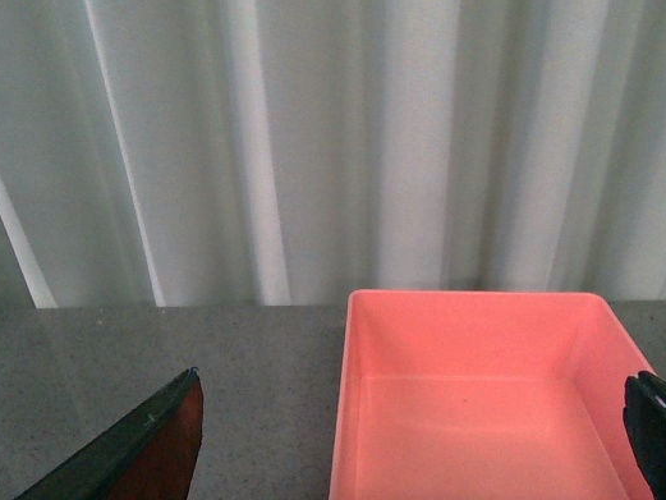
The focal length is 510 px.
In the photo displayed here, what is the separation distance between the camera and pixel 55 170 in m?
0.61

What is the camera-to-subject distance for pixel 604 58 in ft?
1.70

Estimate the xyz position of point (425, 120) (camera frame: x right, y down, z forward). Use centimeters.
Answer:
(9.9, -13.9, 55.0)

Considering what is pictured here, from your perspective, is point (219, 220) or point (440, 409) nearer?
point (440, 409)

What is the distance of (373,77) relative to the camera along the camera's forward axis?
1.785 ft

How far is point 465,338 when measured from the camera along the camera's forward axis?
20.01 inches

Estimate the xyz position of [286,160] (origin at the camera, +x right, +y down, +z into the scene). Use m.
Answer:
(-0.051, -0.100, 0.580)

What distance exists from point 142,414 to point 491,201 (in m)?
0.59

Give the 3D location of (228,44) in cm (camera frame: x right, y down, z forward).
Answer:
(-10.7, -21.2, 53.8)

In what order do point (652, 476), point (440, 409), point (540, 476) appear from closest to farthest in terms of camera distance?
point (652, 476) < point (540, 476) < point (440, 409)

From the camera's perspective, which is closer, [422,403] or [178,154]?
[422,403]

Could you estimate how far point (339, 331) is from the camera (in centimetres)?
61.5

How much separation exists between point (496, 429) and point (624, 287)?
12.55 inches

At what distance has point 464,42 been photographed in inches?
20.39

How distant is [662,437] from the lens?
0.08 meters

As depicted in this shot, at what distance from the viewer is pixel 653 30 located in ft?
1.70

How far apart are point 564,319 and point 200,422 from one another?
0.47 metres

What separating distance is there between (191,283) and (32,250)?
0.622 feet

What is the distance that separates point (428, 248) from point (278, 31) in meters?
0.30

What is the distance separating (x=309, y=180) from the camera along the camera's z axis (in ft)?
1.96

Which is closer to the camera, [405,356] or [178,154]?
[405,356]

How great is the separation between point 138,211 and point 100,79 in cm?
14.6

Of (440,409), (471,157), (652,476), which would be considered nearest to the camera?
(652,476)
